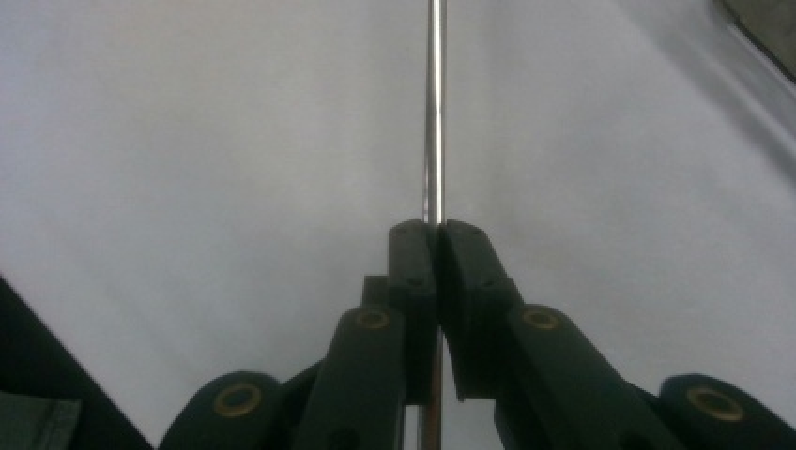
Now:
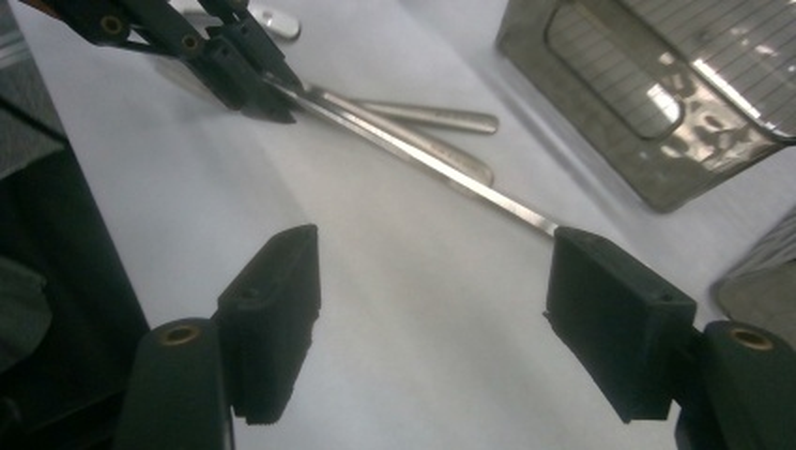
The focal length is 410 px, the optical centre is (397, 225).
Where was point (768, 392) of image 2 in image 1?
on the gripper
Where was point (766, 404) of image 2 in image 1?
on the gripper
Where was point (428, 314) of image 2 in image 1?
[289, 83]
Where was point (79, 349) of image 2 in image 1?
out of view
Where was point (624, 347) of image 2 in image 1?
on the gripper
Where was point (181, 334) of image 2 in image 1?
on the gripper
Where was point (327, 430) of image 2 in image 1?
[175, 251]
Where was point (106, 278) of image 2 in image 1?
out of view
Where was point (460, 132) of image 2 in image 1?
out of view
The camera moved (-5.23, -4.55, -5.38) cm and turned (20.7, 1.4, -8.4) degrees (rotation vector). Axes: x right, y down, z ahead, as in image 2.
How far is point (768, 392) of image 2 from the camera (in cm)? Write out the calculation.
Match in image 1: it moves with the camera, so can't triangulate
Estimated depth ≈ 5.3 cm
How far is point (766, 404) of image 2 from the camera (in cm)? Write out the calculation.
Match in image 1: it moves with the camera, so can't triangulate
Estimated depth ≈ 5.2 cm
